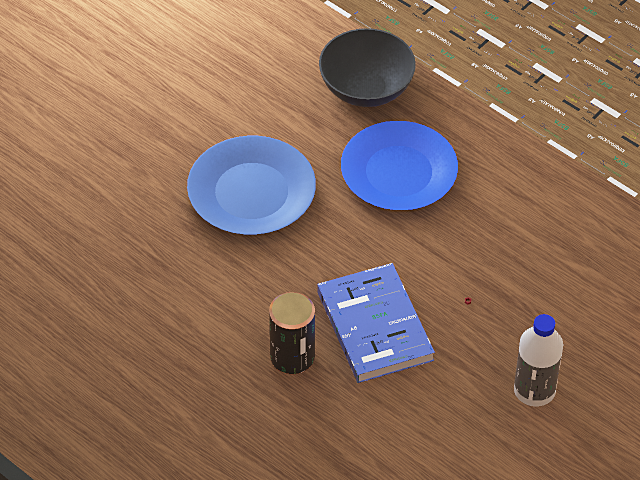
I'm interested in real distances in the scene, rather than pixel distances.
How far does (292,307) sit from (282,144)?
0.41 metres

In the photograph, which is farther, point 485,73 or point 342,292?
point 485,73

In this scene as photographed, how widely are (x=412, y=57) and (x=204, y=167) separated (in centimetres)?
39.1

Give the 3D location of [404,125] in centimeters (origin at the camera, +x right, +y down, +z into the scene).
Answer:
(13.6, -18.4, 341.3)

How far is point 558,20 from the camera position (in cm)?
457.4

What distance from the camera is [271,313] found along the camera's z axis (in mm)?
3052

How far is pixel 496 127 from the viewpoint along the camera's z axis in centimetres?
343.4

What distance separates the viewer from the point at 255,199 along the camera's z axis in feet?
10.94

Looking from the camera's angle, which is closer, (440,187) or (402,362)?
(402,362)

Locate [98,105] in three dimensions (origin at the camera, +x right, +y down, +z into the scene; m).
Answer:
(-0.361, -0.219, 3.460)

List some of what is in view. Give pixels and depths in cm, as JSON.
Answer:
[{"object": "bowl", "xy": [367, 66], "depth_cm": 350.8}, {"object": "can", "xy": [292, 333], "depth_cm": 304.7}]

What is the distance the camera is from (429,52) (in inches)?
177.72

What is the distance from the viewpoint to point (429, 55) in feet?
14.79

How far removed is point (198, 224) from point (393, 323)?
0.36m

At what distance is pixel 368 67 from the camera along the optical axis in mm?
3507

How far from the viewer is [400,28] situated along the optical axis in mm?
4557

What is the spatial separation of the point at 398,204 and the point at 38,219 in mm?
562

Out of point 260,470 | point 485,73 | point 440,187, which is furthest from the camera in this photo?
point 485,73
